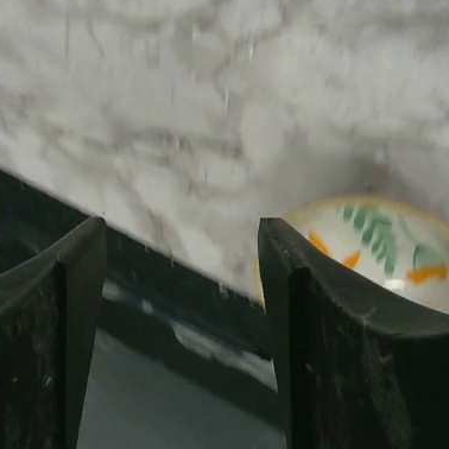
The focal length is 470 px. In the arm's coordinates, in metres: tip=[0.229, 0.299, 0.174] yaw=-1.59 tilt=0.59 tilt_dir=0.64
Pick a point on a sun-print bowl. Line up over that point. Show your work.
Sun-print bowl: at (398, 246)
Where the gripper would land: (288, 95)
Error right in the image ~ 0.078 m
Error up in the image ~ -0.087 m
Image right, in the arm's axes = (cos(yaw), sin(yaw)) = (cos(-1.59), sin(-1.59)) = (-0.019, -1.000)
Image up, in the arm's axes = (-sin(yaw), cos(yaw)) = (1.000, -0.019)
Move = error right * image right + error up * image up = 0.078 * (-0.019, -1.000) + (-0.087) * (1.000, -0.019) = (-0.088, -0.076) m
Goal = tip + move = (0.229, 0.299) + (-0.088, -0.076) = (0.141, 0.223) m
Distance to move = sqrt((-0.088)**2 + (-0.076)**2) = 0.116 m
Lined up to begin with (within 0.02 m)? 0.116 >= 0.02, so no
